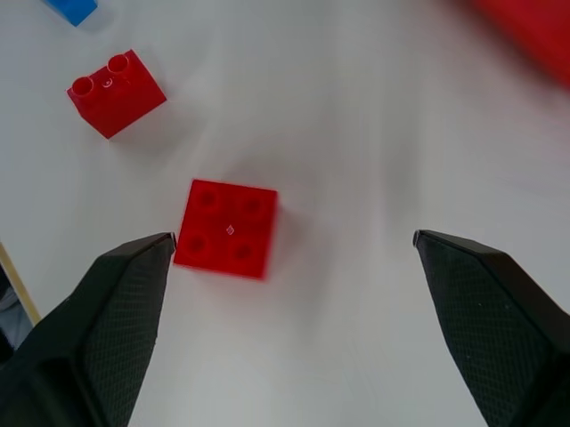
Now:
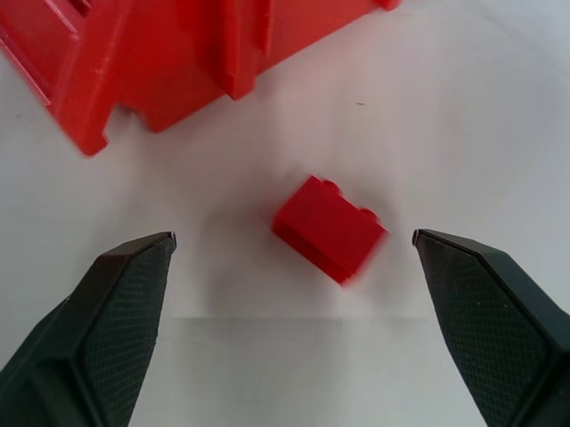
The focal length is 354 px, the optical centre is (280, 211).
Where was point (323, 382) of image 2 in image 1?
out of view
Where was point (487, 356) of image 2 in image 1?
on the gripper
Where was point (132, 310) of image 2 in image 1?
on the gripper
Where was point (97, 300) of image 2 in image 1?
on the gripper
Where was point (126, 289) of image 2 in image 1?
on the gripper
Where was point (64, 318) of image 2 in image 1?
on the gripper
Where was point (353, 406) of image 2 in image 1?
out of view
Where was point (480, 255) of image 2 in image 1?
on the gripper
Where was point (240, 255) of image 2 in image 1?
out of view
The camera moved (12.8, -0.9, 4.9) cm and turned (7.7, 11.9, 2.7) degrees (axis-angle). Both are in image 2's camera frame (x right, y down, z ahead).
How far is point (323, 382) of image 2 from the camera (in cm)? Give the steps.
In image 1: out of view, so can't triangulate
Estimated depth ≈ 10.1 cm
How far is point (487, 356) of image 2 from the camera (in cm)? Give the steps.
In image 1: it moves with the camera, so can't triangulate
Estimated depth ≈ 6.9 cm
